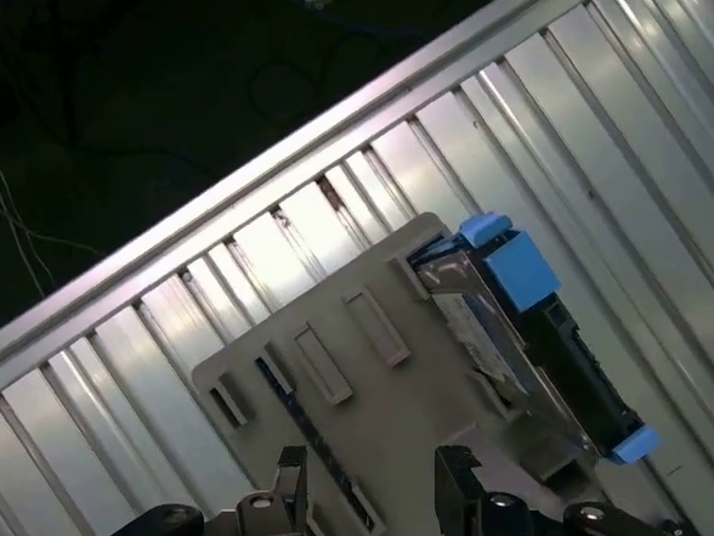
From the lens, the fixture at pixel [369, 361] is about 0.33m away.
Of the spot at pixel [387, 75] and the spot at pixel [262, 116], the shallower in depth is the spot at pixel [387, 75].
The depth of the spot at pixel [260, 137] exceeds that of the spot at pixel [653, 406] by 0.83m.
